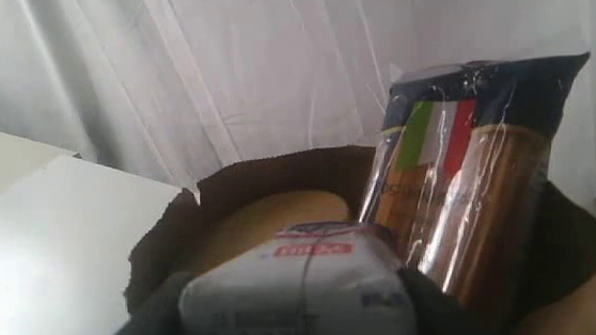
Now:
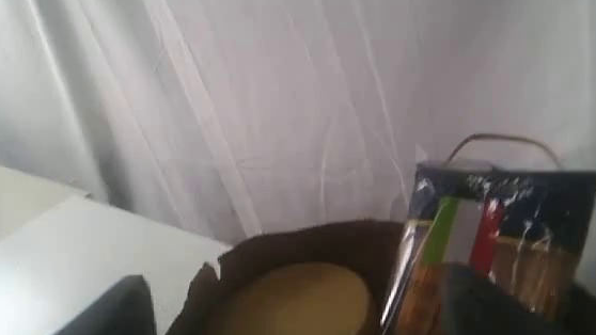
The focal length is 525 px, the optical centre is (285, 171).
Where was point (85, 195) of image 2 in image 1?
[73, 155]
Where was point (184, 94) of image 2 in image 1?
[167, 48]
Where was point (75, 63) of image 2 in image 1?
[56, 22]
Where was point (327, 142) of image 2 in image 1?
[312, 90]
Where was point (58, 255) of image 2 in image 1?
[45, 216]
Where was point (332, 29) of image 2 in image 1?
out of view
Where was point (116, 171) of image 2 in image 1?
[104, 134]
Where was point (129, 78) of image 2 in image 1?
[111, 34]
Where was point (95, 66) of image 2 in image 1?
[76, 24]
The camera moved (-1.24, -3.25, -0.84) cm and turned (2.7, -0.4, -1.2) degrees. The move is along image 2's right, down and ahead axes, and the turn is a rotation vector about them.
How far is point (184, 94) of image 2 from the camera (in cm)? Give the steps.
In image 1: (167, 48)
Lens distortion: small
With the camera's turn undone = (167, 48) rotated by (-2.7, 0.4, 1.2) degrees = (174, 72)
Shift in y = 72 - 94 = -22 px
Pixels from centre = 72 - 171 = -99 px
Depth = (focal length × move down - pixels from centre × move ahead) / shift = (525 × (-3.25) - (-99) × (-0.84)) / (-22) = (-1706.25 - 83.16) / (-22) = -1789.41 / (-22) = 81.3 cm
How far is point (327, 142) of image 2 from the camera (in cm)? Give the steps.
In image 1: (312, 90)
Lens distortion: small
With the camera's turn undone = (312, 90) rotated by (-2.7, 0.4, 1.2) degrees = (317, 116)
Shift in y = 116 - 142 = -26 px
Pixels from centre = 116 - 171 = -55 px
Depth = (focal length × move down - pixels from centre × move ahead) / shift = (525 × (-3.25) - (-55) × (-0.84)) / (-26) = (-1706.25 - 46.2) / (-26) = -1752.45 / (-26) = 67.4 cm
